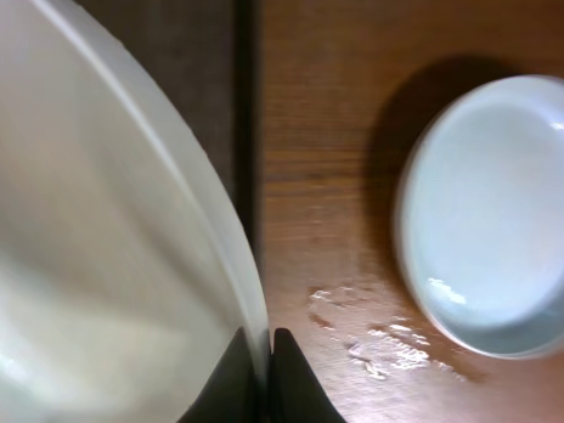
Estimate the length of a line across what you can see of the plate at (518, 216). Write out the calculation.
True size ≈ 19.3 cm
Opposite edges: (494, 355), (542, 77)
Apparent size = sqrt((542 - 494)^2 + (355 - 77)^2) = 282 px
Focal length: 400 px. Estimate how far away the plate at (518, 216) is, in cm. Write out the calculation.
Depth = focal length * true size / apparent size = 400 * 19.3 / 282 = 27.4 cm
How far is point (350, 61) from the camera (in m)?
0.26
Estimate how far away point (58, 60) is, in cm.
10.0
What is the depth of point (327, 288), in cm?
25.1
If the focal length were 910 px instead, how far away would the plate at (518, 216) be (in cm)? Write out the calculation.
Depth = focal length * true size / apparent size = 910 * 19.3 / 282 = 62.3 cm
